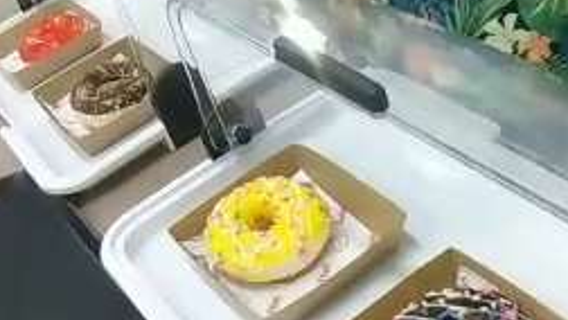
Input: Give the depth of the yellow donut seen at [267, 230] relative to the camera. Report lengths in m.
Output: 0.61 m
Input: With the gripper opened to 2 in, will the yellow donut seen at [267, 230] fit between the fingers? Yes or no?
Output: No
